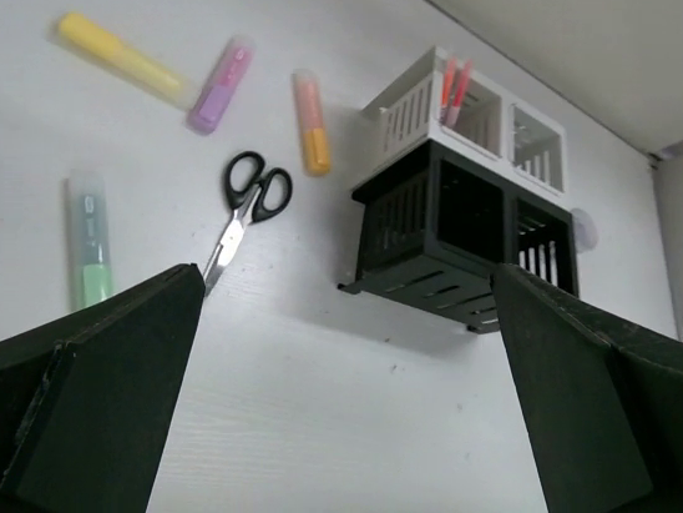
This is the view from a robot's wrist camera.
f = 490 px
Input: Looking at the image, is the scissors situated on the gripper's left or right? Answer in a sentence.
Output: For the scissors, it's left.
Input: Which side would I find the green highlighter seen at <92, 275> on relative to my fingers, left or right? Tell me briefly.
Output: Left, as far as I can tell.
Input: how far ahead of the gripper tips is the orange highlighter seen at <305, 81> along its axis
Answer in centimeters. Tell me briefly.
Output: Estimated 35.4 cm.
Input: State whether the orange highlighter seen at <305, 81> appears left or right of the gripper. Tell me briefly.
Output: My answer: left.
